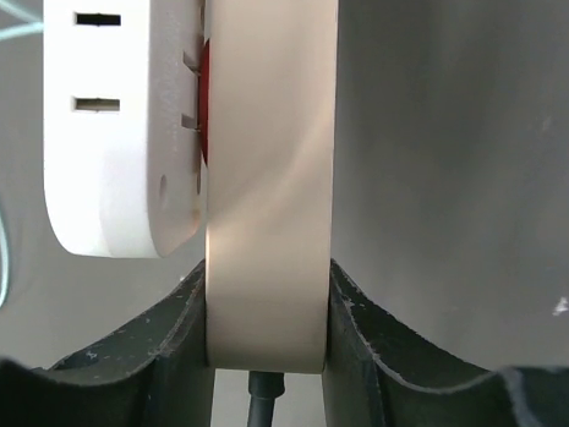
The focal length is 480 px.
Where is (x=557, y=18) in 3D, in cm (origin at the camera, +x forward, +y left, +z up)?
(13.7, -8.0, 5.7)

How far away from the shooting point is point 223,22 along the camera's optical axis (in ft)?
0.329

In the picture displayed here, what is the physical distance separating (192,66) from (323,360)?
0.071 meters

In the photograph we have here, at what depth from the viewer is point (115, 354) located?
0.248 ft

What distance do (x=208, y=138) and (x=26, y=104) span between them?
20.0 centimetres

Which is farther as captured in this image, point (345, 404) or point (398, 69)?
point (398, 69)

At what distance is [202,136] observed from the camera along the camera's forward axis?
0.357 feet

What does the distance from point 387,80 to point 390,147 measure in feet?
0.076

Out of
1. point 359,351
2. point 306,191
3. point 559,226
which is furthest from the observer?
point 559,226

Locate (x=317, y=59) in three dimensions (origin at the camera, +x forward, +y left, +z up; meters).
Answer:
(0.101, -0.007, 0.033)

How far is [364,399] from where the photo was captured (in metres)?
0.071

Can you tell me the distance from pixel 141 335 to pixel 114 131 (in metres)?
0.036

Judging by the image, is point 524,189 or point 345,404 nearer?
point 345,404

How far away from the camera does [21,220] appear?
280mm

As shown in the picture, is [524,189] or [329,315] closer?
[329,315]

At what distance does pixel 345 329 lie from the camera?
90mm

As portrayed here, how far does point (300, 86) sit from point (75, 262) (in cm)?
20.9

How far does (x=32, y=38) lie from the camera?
24.2cm

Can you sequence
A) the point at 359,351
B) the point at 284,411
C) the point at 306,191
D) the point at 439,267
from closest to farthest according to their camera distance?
1. the point at 359,351
2. the point at 306,191
3. the point at 439,267
4. the point at 284,411

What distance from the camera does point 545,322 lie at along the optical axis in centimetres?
15.8

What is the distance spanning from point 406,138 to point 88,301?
0.196m

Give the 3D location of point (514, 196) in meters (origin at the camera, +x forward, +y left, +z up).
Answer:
(0.153, -0.074, 0.006)

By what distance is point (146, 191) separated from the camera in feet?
0.270
